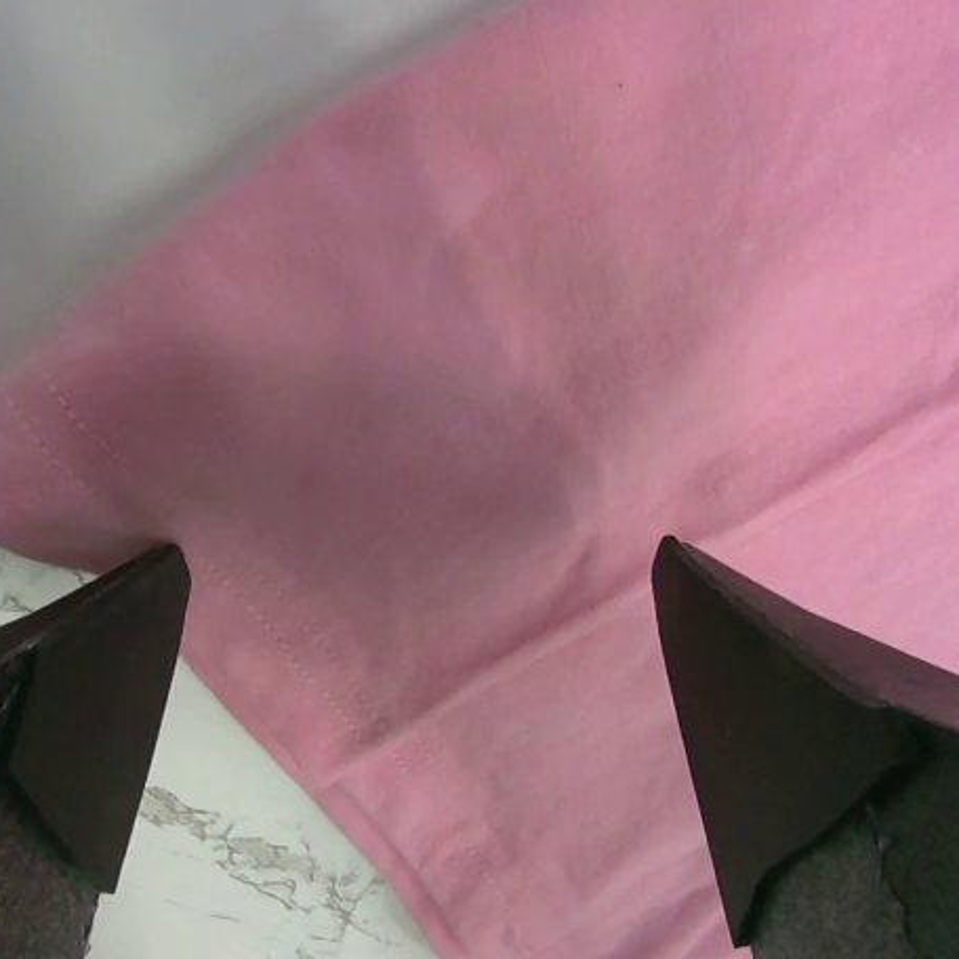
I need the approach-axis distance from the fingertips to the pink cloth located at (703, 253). 4.3 cm
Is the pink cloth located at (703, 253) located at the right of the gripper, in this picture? yep
